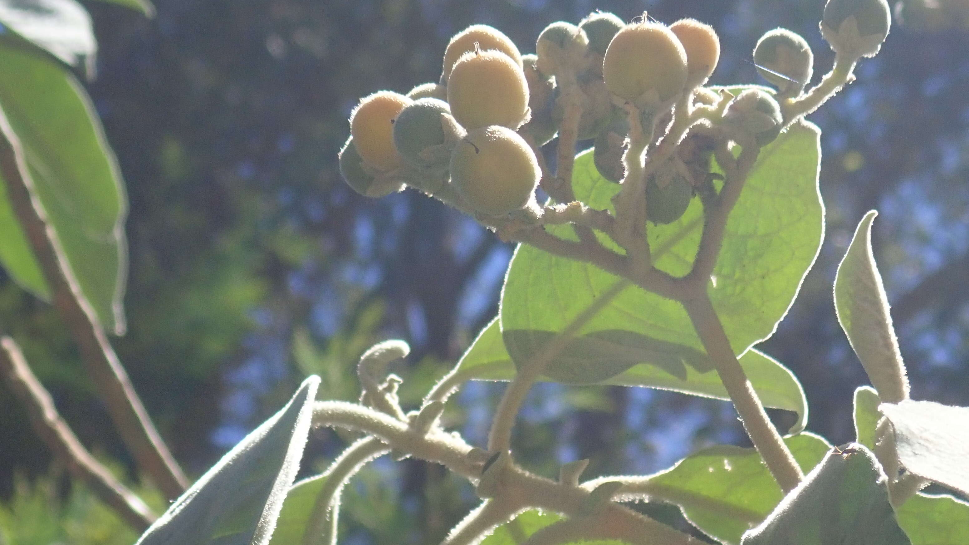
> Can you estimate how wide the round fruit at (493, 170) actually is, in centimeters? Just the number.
1.1
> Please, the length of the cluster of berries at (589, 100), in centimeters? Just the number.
7.3
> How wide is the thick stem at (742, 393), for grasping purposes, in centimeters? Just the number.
0.3
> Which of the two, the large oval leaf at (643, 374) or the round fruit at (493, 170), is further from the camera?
large oval leaf
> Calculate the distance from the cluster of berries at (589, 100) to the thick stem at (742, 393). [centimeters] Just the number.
4.7
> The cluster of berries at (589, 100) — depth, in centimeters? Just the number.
25.5
